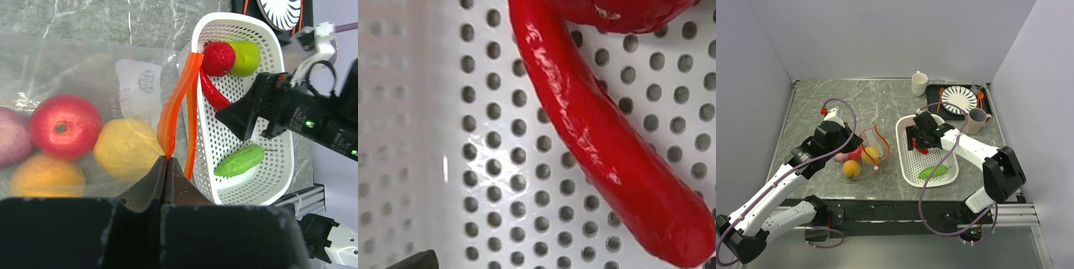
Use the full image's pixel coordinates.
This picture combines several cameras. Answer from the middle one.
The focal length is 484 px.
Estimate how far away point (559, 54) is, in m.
0.165
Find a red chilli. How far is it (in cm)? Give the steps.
Position in the image: (601, 145)
Endpoints: (507, 6), (702, 263)
Size in pixels = sqrt((702 - 507)**2 + (263 - 6)**2) = 323 px
Real size ~ 11.4 cm
Depth = focal length * real size / size in pixels = 484 * 11.4 / 323 = 17.1 cm
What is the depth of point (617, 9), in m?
0.129
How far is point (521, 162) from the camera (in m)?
0.207
